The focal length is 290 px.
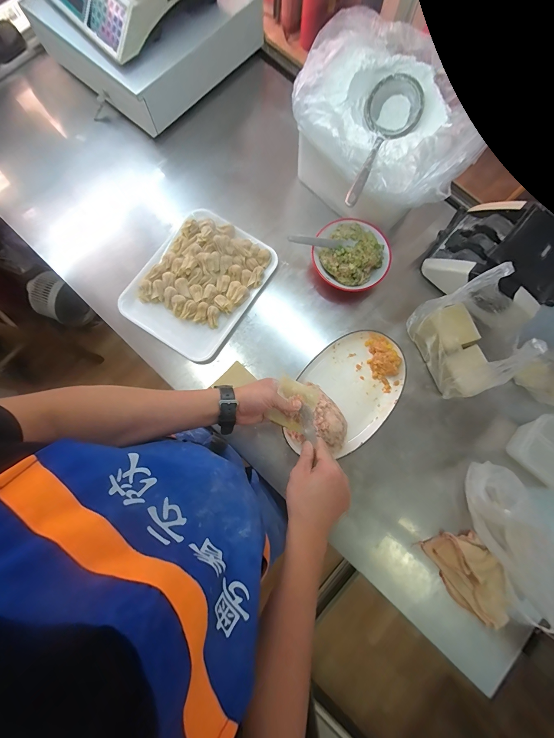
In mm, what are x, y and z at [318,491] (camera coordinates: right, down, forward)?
(55, 164, 389)

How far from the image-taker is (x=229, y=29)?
0.70m

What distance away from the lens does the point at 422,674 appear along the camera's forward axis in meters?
1.34

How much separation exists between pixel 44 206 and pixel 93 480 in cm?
117.0

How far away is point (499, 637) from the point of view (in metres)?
0.57

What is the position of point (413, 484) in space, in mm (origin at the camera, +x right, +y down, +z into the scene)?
(364, 308, 776)

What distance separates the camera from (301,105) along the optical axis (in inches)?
21.78

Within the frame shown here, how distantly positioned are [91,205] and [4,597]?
1.25 meters

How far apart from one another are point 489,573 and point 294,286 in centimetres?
71.8

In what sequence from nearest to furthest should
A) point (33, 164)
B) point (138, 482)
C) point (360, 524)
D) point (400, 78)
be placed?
point (138, 482), point (400, 78), point (360, 524), point (33, 164)

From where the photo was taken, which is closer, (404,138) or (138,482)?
(138,482)

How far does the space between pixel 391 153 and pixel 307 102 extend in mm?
185

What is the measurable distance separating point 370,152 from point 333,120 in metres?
0.09

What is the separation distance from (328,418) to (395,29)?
72.5 centimetres

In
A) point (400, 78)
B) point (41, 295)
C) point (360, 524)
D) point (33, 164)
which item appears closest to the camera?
point (400, 78)

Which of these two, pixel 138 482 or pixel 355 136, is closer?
pixel 138 482

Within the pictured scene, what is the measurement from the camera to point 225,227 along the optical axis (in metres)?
0.70

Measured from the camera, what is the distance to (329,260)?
0.64 m

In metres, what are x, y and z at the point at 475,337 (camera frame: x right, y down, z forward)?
(0.399, -0.063, 0.587)

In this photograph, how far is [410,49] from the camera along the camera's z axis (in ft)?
1.77

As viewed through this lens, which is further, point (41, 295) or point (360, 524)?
point (41, 295)

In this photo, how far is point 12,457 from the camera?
8.56 inches

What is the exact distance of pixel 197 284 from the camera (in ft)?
2.21
